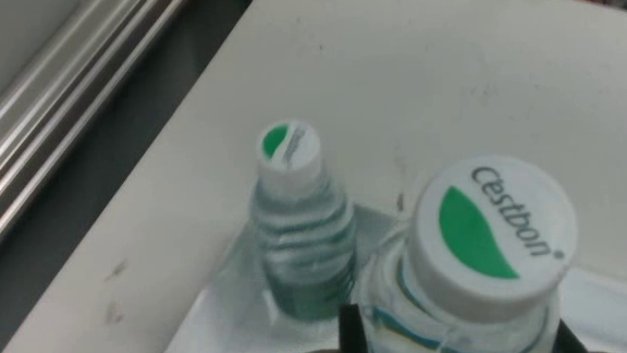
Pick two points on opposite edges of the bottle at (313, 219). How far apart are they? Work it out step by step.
Physical size ≈ 5.5 cm
Edge pixels: (254, 230), (352, 212)
Apparent size = √((352 - 254)² + (230 - 212)²) = 100 px
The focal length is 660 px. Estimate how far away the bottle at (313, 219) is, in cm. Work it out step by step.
Depth = focal length × physical size / apparent size = 660 × 5.5 / 100 = 36.3 cm
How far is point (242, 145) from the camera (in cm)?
53.9
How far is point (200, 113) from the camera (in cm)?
55.8
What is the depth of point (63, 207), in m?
0.760
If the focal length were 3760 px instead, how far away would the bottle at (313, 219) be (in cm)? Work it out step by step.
Depth = focal length × physical size / apparent size = 3760 × 5.5 / 100 = 206.8 cm
